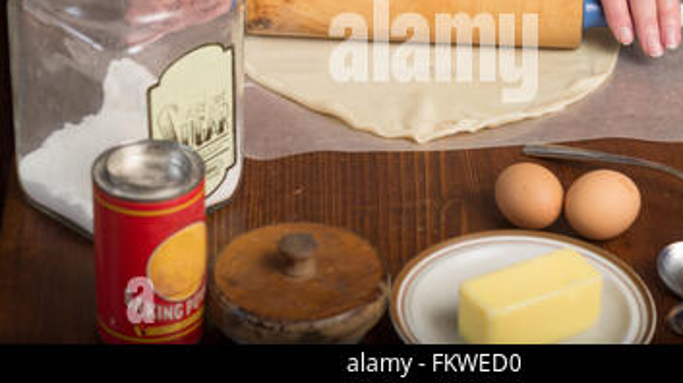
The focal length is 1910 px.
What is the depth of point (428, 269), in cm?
118.5
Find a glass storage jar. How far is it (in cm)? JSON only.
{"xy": [124, 51], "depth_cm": 118.3}
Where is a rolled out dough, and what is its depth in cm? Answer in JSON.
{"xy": [426, 95], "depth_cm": 142.7}
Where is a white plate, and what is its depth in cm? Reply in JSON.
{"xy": [498, 252], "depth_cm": 120.5}
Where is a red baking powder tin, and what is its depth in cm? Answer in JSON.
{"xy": [149, 244], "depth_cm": 107.7}
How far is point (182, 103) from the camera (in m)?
1.198
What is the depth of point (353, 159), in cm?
133.8
